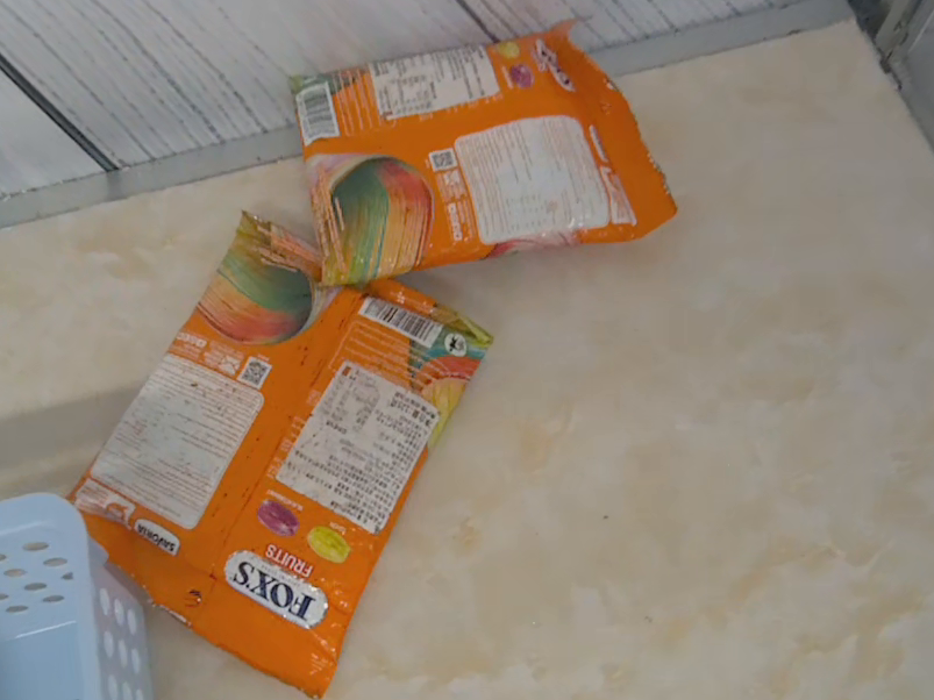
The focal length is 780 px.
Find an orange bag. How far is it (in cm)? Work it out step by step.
Location: (240, 494)
Endpoints: (184, 621), (351, 288)
Apparent span = √((351 - 184)² + (621 - 288)²) = 373 px
Real span ≈ 15.6 cm
Depth = focal length × real span / apparent span = 780 × 15.6 / 373 = 32.6 cm
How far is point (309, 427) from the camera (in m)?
0.339
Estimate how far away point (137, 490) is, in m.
0.336
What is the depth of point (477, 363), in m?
0.354
